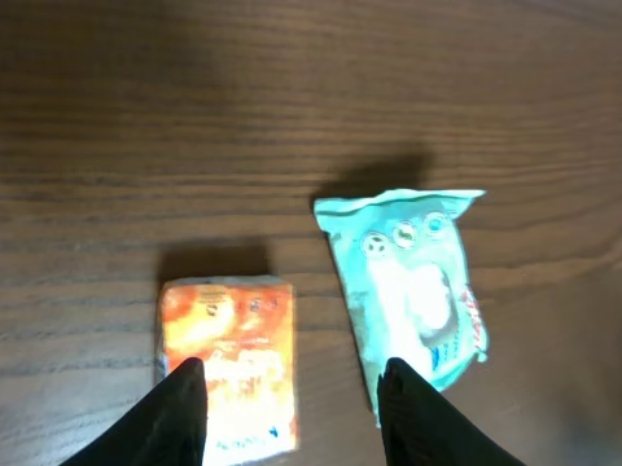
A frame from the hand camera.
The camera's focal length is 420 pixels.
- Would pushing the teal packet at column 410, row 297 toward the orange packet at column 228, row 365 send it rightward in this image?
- no
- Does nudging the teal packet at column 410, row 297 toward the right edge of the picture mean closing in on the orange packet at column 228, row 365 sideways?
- no
